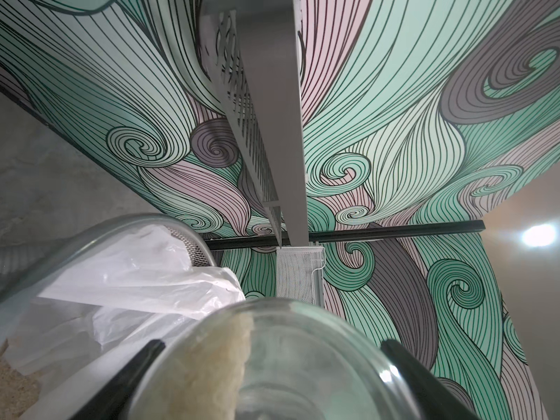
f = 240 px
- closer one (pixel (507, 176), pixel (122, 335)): pixel (122, 335)
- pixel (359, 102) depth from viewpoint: 38.2 cm
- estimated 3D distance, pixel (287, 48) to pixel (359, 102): 27.2 cm
